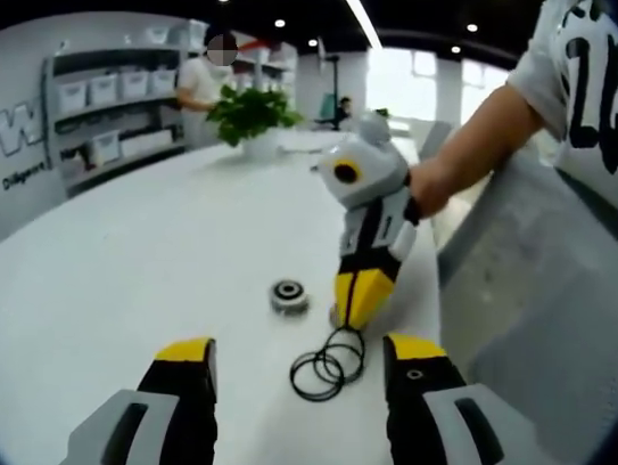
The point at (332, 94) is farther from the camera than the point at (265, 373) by 171.1 cm.
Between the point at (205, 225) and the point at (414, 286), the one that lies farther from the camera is the point at (205, 225).
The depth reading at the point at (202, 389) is 6.5 cm.
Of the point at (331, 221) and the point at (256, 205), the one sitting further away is the point at (256, 205).
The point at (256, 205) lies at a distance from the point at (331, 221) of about 16.8 cm.
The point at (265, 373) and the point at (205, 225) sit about 31.5 cm from each other.
